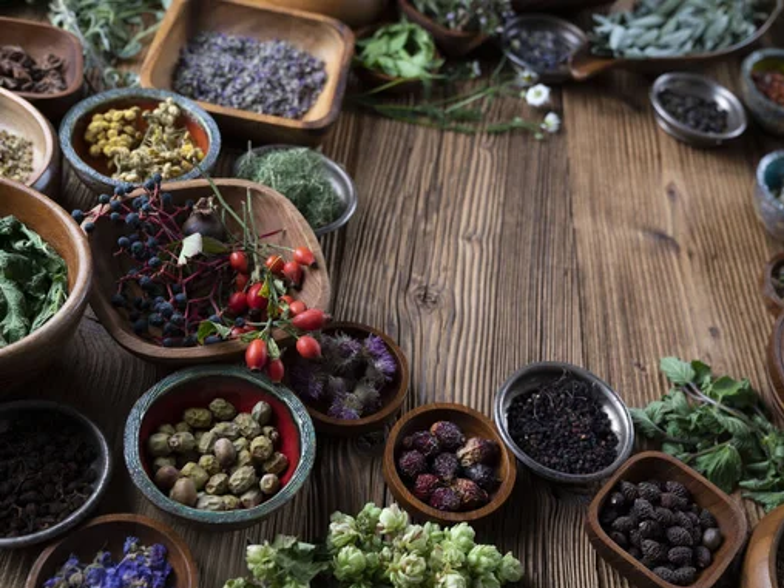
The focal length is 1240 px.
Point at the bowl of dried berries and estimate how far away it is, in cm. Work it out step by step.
Location: (219, 446)
Opposite edges: (125, 440), (314, 451)
Size in pixels = √((314 − 125)² + (451 − 440)²) = 189 px
Real size ≈ 12.1 cm
Distance from the camera = focal length × real size ÷ size in pixels = 1240 × 12.1 ÷ 189 = 79.4 cm
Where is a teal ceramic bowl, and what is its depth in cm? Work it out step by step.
Location: (243, 400)
Opposite edges: (125, 425), (314, 445)
Size in pixels = √((314 − 125)² + (445 − 425)²) = 190 px
Real size ≈ 12.2 cm
Distance from the camera = focal length × real size ÷ size in pixels = 1240 × 12.2 ÷ 190 = 79.6 cm
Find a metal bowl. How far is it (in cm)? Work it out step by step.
Location: (604, 398)
Opposite edges: (502, 386), (631, 451)
Size in pixels = √((631 − 502)² + (451 − 386)²) = 144 px
Real size ≈ 10.7 cm
Distance from the camera = focal length × real size ÷ size in pixels = 1240 × 10.7 ÷ 144 = 92.1 cm
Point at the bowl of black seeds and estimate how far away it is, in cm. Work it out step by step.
Location: (564, 423)
Opposite edges: (502, 388), (627, 457)
Size in pixels = √((627 − 502)² + (457 − 388)²) = 143 px
Real size ≈ 10.3 cm
Distance from the camera = focal length × real size ÷ size in pixels = 1240 × 10.3 ÷ 143 = 89.3 cm
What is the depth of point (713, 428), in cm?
91.5
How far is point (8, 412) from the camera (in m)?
0.782
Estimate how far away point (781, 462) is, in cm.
91.2
